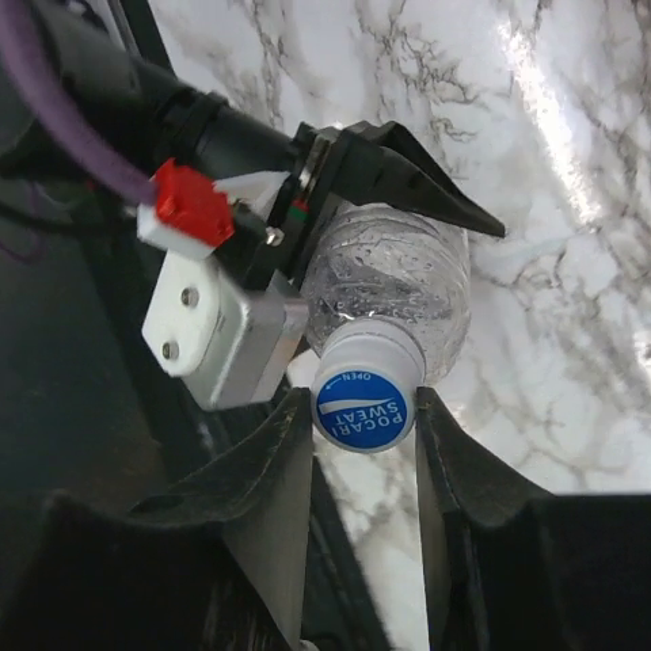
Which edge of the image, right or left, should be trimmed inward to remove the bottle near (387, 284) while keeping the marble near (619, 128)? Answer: left
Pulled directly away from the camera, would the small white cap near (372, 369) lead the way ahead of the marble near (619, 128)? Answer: no
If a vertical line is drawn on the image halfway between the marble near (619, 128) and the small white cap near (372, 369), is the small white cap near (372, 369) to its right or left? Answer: left
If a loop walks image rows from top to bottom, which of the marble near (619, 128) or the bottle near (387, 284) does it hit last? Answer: the bottle
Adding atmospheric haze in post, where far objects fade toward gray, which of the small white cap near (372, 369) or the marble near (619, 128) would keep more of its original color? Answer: the small white cap
